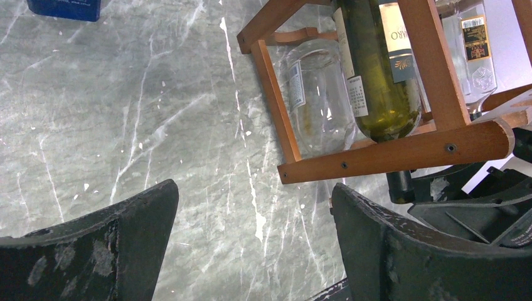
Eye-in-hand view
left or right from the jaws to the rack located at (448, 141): Right
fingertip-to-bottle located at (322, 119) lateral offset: Right: 9.1 centimeters
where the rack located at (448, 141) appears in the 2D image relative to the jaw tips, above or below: Above
